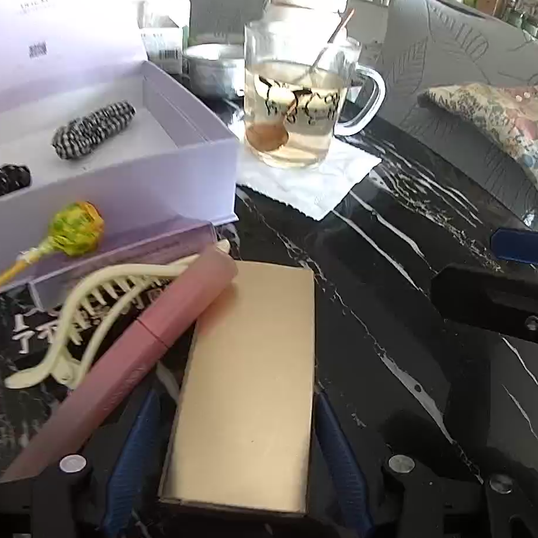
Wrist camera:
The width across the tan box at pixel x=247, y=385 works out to 5 centimetres.
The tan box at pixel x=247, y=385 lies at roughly 12 centimetres from the camera.
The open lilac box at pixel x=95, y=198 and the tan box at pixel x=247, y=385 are 12 centimetres apart.
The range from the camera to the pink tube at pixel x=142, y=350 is 12 centimetres.
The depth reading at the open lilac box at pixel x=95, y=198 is 17 centimetres.
